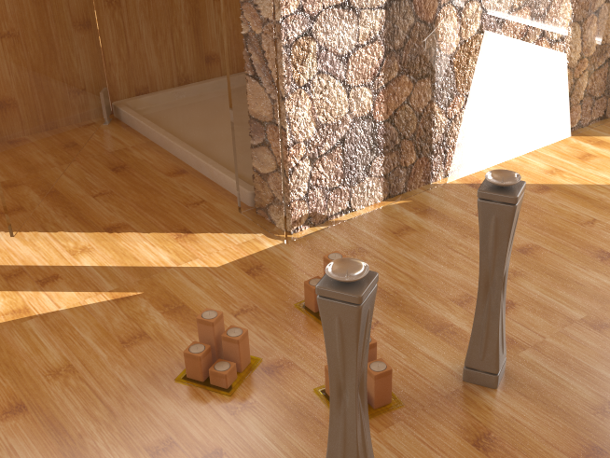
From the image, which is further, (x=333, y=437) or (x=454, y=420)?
(x=454, y=420)

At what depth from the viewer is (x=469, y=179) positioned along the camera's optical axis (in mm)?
2650

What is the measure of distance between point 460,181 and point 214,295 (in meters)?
0.96

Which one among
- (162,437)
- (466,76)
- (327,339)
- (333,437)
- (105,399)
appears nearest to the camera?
(327,339)

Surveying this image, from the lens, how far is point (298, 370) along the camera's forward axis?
1821 mm

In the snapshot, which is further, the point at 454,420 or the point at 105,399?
the point at 105,399

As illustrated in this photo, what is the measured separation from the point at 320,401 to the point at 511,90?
1380 mm

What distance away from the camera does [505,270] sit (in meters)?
1.64

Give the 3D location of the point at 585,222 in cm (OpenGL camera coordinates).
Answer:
(82, 2, -237)

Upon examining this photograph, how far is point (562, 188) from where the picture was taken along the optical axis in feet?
8.43

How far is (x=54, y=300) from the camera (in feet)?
6.92

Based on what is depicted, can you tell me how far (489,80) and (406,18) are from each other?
1.43 ft

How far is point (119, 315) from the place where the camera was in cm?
204

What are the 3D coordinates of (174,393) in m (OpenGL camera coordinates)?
(-0.28, -0.35, -1.77)

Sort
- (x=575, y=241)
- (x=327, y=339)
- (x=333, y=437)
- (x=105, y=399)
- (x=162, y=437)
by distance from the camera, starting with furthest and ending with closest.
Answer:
(x=575, y=241), (x=105, y=399), (x=162, y=437), (x=333, y=437), (x=327, y=339)

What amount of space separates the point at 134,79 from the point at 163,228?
3.39 feet

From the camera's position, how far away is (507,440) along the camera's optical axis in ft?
5.24

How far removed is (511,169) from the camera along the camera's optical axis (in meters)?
2.71

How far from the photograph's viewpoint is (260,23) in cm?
208

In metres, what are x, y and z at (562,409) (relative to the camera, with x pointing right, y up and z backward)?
(0.53, -0.37, -1.67)

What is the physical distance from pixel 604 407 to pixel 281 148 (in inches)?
40.7

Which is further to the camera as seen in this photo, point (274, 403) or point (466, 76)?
point (466, 76)

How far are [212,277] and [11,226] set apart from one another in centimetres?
60
